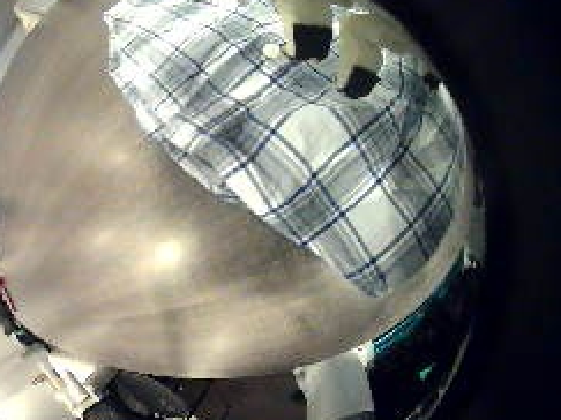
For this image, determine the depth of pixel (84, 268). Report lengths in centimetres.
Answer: 9.8 centimeters.
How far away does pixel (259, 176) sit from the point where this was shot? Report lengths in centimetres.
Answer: 10.4 centimeters.
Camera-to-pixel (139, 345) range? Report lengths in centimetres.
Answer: 11.5 centimeters.
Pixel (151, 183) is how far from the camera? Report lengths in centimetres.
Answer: 10.8 centimeters.
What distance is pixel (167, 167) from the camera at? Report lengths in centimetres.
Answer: 10.9 centimeters.
